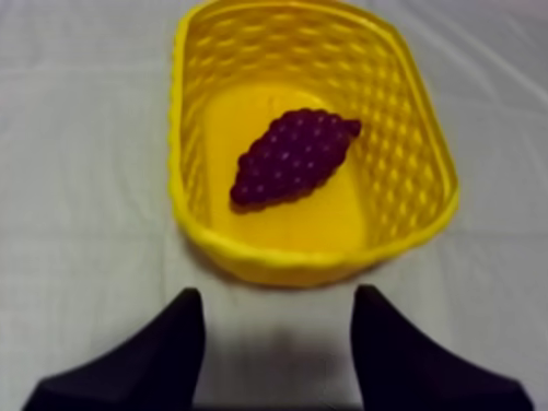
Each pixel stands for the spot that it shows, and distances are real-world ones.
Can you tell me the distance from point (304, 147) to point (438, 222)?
0.398 ft

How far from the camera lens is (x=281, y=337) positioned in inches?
11.71

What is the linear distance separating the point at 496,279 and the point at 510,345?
0.063 meters

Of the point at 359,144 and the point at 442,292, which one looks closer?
the point at 442,292

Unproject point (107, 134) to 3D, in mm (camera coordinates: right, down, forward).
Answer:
(-144, -61, 344)

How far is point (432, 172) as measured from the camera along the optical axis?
0.917ft

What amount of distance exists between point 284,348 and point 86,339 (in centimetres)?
14.4

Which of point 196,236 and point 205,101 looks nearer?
point 196,236

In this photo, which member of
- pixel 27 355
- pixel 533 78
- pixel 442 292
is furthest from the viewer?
pixel 533 78

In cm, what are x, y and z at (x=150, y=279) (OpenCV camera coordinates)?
(-9.1, 5.4, 30.0)

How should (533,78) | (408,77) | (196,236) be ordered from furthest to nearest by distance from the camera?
(533,78)
(408,77)
(196,236)

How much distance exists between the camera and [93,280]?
29.2 cm

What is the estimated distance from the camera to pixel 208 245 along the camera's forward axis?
0.693ft

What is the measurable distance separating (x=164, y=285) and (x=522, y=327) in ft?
1.018

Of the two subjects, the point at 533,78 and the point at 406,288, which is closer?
the point at 406,288

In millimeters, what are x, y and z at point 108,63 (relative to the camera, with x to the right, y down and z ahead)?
(-162, -137, 376)

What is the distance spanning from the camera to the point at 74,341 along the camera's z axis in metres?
0.270

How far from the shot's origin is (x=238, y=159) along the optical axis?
32.3 centimetres

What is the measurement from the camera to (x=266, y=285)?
31.1 centimetres

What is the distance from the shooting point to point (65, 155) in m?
0.329

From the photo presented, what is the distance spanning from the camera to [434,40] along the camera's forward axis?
0.464 metres

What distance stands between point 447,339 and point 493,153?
210 millimetres

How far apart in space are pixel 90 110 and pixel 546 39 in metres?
0.645
